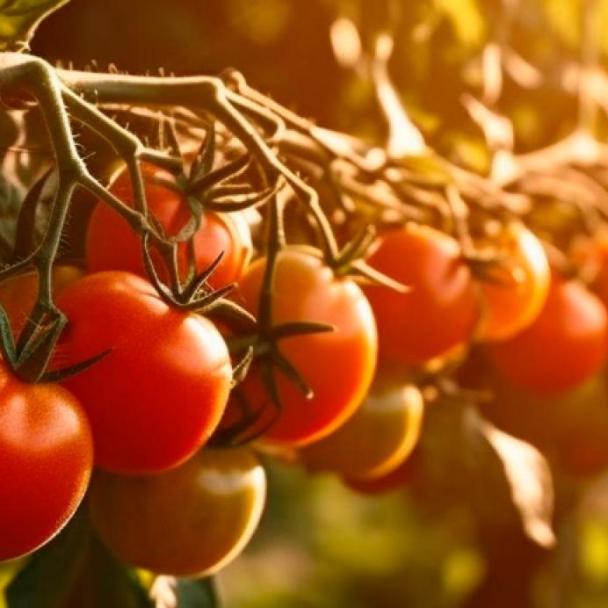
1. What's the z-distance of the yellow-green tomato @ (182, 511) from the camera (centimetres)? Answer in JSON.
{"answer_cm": 61.3}
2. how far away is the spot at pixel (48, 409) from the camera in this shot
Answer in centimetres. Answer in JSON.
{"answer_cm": 52.4}
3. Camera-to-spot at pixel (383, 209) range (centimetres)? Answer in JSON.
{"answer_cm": 72.1}
